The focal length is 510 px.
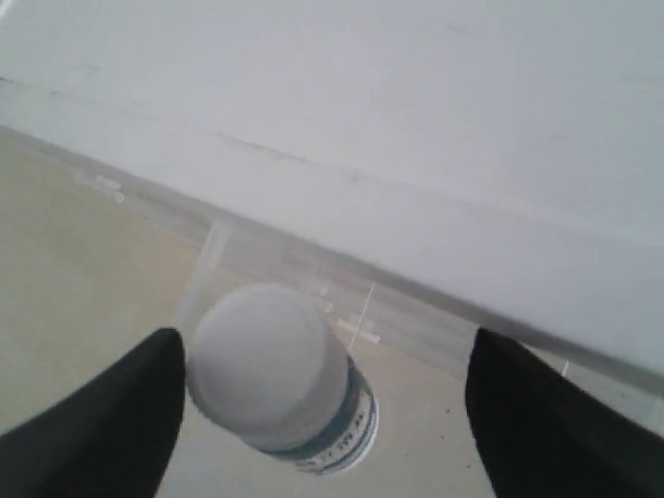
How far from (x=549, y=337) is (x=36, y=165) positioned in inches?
27.57

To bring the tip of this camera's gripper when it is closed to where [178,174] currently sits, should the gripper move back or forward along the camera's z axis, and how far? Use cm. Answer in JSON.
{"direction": "forward", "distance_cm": 2.8}

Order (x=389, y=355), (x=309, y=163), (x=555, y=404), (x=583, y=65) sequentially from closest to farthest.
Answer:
(x=555, y=404), (x=583, y=65), (x=309, y=163), (x=389, y=355)

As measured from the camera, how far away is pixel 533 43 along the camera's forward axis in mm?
115

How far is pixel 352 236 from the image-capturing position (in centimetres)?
11.4

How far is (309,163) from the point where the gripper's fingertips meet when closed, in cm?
4.9

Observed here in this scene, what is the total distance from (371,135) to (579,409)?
7.3cm

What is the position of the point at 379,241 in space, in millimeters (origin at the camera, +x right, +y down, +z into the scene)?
(11, 3, 110)

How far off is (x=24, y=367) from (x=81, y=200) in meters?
0.184

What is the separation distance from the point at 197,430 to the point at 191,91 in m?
0.304

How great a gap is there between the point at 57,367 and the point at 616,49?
0.519m

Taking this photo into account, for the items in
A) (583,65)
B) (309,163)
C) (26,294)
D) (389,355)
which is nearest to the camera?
(583,65)

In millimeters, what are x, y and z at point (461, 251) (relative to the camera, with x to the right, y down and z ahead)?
(26, 5, 102)

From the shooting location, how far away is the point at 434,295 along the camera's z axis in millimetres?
105

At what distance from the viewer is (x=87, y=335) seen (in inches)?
19.06

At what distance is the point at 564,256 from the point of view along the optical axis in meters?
0.093

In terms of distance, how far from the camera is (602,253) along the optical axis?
9.1cm

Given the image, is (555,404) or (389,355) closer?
(555,404)

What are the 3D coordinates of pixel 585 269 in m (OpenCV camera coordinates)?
(0.045, 0.007, 0.091)

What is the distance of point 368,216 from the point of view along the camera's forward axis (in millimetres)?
114

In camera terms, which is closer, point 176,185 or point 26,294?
point 176,185

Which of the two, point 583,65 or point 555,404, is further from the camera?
point 583,65

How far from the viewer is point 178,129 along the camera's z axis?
0.158m

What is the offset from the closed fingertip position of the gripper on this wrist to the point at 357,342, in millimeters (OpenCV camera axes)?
(19, 49, 242)

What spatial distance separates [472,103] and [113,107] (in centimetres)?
12.5

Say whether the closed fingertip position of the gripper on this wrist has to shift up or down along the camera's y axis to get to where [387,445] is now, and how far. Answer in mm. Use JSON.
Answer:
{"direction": "down", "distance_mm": 105}

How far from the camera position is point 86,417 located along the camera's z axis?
0.078 m
